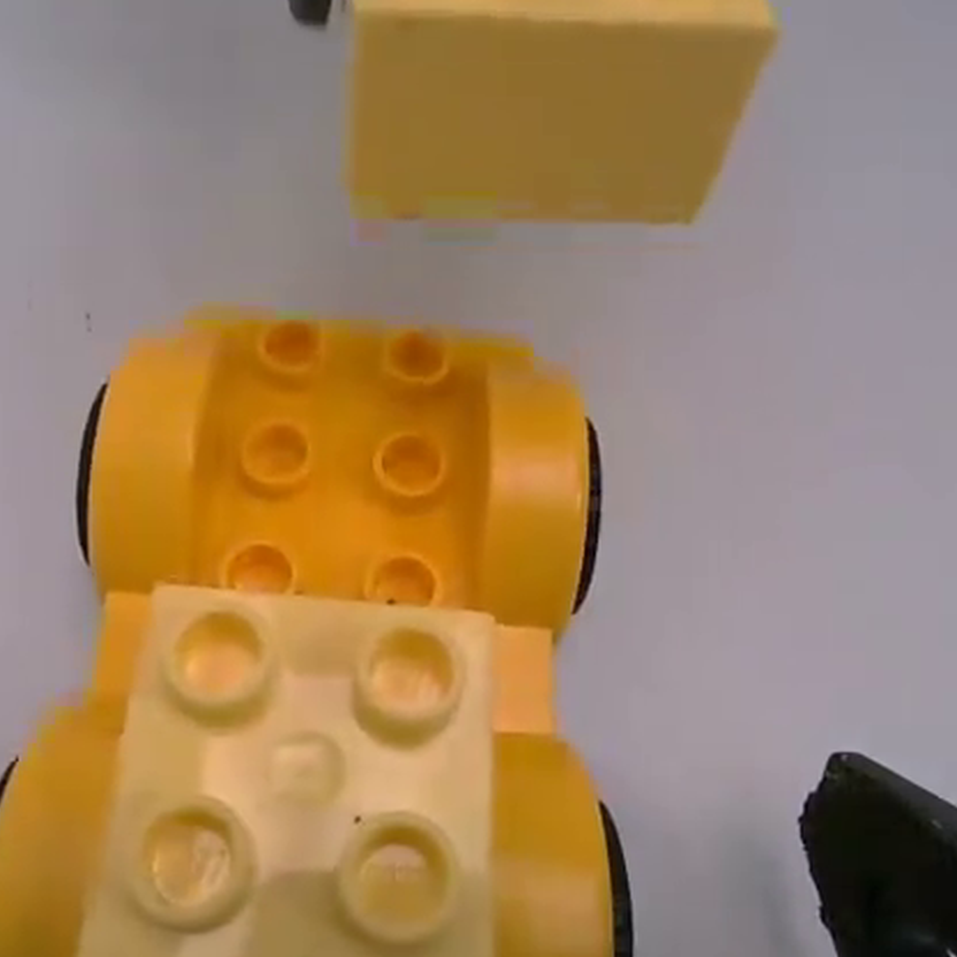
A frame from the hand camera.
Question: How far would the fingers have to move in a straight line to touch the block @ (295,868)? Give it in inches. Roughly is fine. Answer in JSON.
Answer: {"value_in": 1}

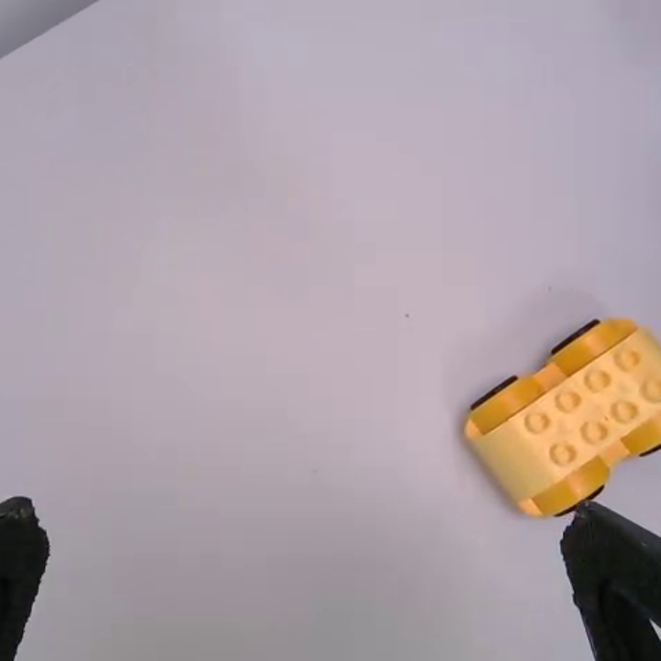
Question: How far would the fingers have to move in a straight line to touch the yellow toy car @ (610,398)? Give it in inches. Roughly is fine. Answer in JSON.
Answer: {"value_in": 7}

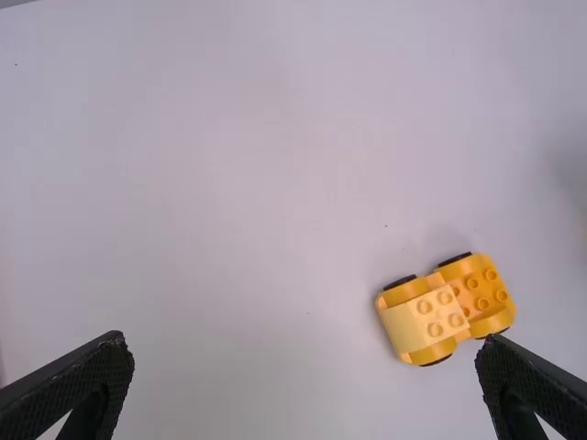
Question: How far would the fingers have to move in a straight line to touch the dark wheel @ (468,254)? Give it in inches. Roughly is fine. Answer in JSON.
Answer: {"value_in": 9}

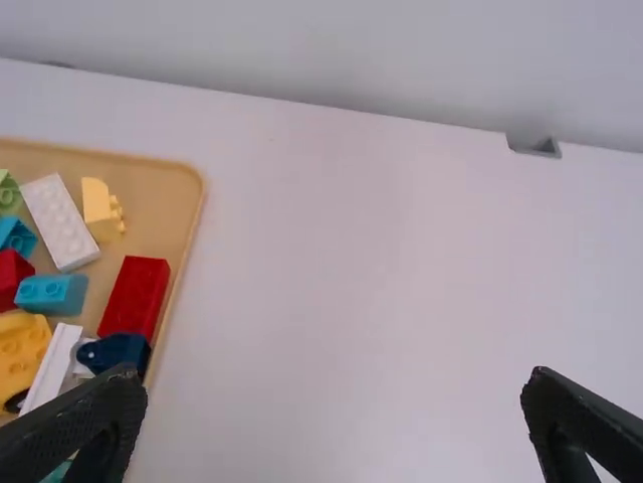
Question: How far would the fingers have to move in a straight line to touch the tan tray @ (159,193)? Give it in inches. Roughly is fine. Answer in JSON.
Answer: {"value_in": 13}

